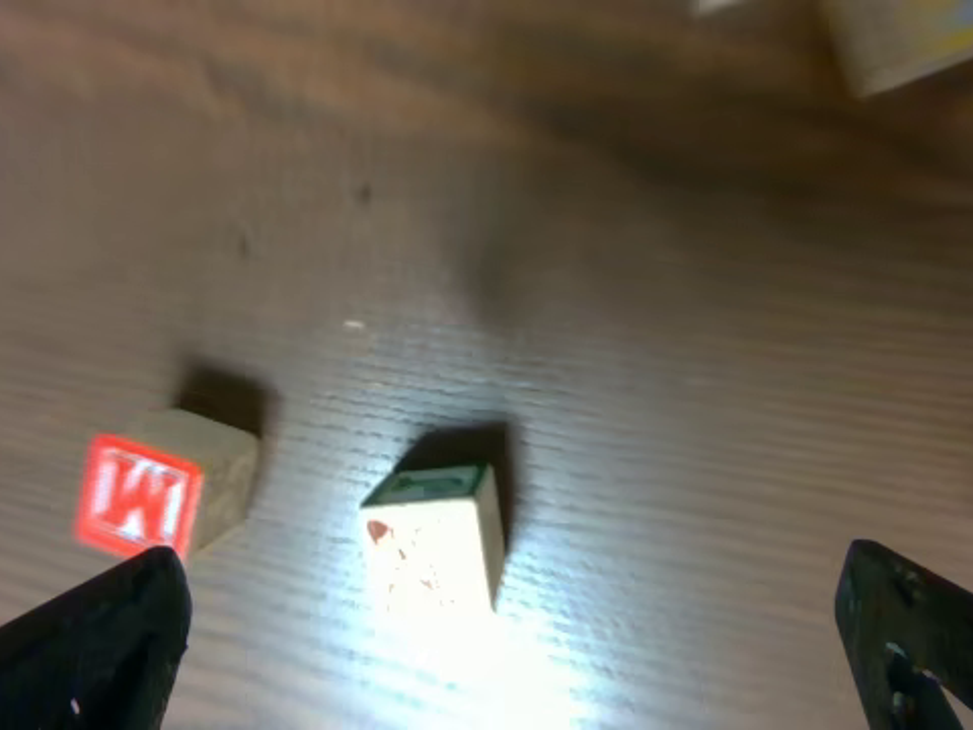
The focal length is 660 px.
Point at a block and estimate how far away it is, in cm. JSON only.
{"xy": [173, 467], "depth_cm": 16.2}
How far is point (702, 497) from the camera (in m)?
0.175
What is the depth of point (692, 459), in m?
0.174
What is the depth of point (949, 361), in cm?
16.2
